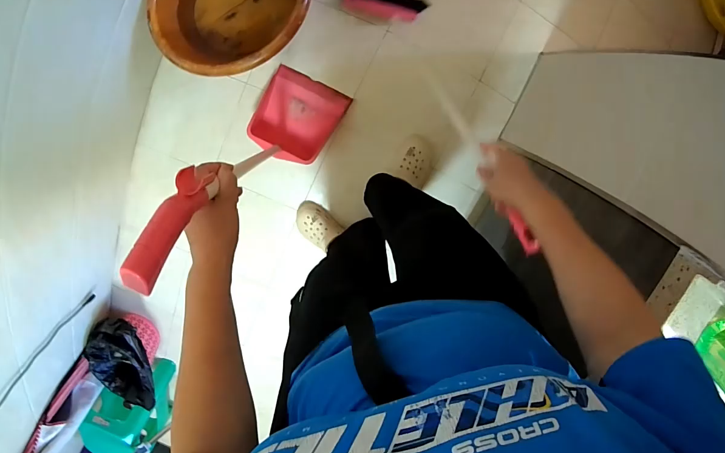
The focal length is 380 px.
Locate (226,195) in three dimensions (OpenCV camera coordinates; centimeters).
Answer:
(-13.8, -3.3, 36.3)

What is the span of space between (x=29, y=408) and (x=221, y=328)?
3.436 ft

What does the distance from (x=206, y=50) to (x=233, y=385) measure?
0.868 m

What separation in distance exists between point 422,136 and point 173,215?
852mm

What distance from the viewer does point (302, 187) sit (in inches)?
43.83

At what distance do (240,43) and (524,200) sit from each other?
2.625 ft

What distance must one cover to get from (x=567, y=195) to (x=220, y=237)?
68.7 centimetres

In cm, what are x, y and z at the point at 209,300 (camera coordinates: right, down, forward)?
(-14.1, 6.8, 32.2)

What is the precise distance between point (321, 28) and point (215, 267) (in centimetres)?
84.0

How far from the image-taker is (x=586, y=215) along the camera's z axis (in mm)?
632

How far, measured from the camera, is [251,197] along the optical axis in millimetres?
1164

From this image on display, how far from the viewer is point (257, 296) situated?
1.222 metres

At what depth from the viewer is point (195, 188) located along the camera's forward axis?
28.2 cm

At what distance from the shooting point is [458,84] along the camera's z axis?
974 millimetres

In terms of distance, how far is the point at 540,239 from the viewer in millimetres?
378

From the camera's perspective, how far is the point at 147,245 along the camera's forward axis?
23.1cm

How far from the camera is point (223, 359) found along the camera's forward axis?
1.025 feet

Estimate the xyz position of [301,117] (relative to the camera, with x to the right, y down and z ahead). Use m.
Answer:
(-0.172, -0.311, 1.019)
